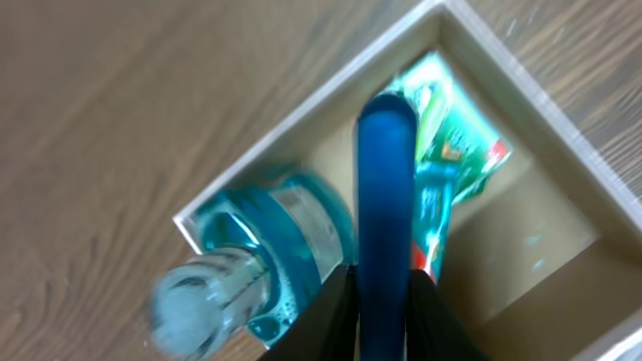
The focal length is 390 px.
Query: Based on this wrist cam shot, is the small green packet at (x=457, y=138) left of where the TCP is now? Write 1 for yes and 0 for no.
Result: 0
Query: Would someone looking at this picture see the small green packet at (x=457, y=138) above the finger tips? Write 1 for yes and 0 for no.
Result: 1.
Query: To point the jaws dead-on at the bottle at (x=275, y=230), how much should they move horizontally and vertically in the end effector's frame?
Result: The alignment correction needed for the bottle at (x=275, y=230) in gripper coordinates is 46 millimeters to the left and 40 millimeters down.
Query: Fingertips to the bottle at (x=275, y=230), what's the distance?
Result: Around 94 millimeters, I'd say.
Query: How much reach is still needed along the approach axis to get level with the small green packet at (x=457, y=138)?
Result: 163 millimeters ahead.
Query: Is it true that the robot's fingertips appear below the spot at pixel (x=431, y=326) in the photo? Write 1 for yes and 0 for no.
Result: 0.
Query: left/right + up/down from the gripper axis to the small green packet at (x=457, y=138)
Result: The gripper should go 53 millimeters to the right and 36 millimeters down.
